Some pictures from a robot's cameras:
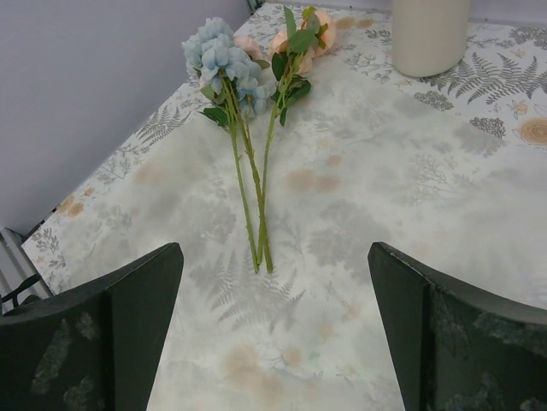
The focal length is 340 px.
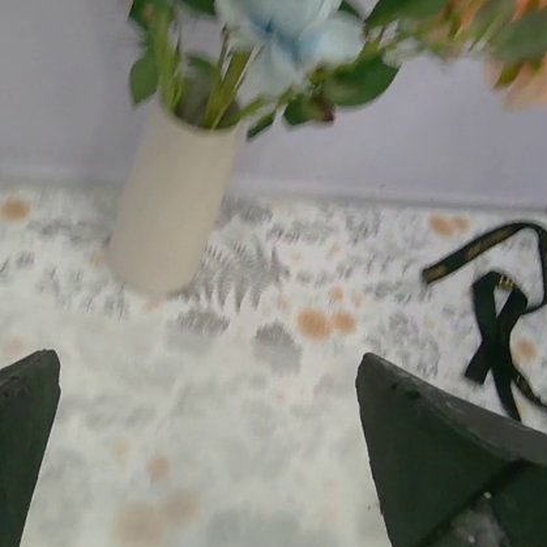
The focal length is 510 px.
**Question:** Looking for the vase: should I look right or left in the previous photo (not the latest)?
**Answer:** right

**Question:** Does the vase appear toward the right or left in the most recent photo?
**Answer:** left

